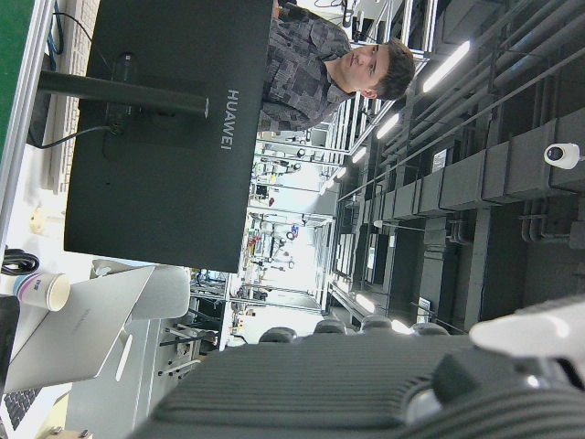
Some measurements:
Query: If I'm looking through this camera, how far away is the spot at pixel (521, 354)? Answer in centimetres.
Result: 8.2 cm.
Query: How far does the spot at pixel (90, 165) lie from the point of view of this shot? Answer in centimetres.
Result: 72.7 cm.
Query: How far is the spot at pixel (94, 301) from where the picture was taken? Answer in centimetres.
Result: 89.7 cm.
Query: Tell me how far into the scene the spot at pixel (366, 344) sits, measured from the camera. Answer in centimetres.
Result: 11.0 cm.
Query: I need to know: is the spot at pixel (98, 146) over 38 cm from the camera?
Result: Yep.
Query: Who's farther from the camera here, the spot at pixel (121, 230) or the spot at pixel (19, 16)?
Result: The spot at pixel (121, 230).
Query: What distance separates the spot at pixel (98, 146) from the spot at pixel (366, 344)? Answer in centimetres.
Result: 73.0 cm.
